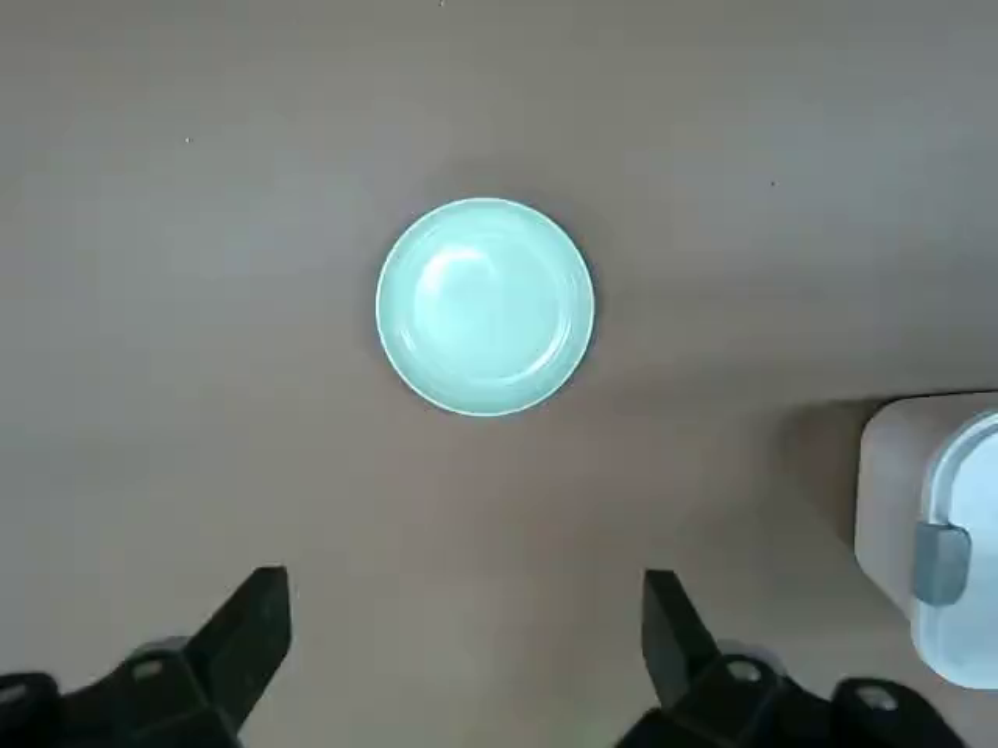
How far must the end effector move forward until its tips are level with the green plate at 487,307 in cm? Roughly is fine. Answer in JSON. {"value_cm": 42}
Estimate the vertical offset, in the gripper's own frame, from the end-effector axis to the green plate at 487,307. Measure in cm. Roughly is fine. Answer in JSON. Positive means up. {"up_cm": 7}
